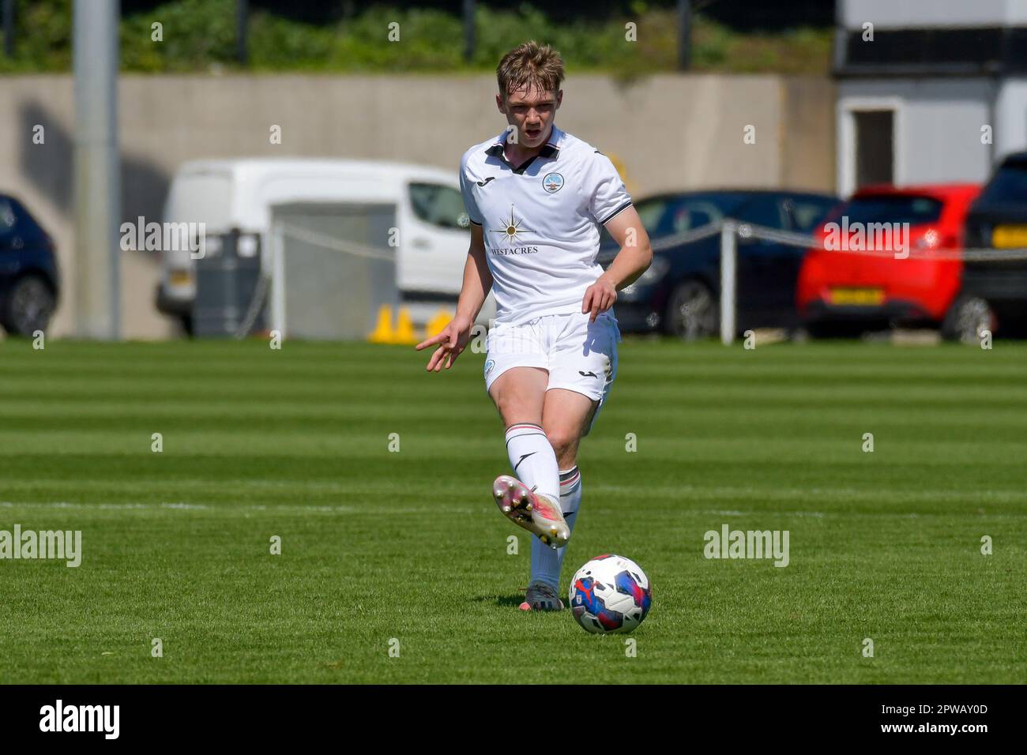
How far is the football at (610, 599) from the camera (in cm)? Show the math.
Edges: (568, 594), (651, 594)
True span ≈ 28.6 cm
Span in the image = 651 - 568 = 83 px
Focal length ≈ 2220 px
Distance = focal length * true span / span in the image = 2220 * 28.6 / 83 = 765.0 cm
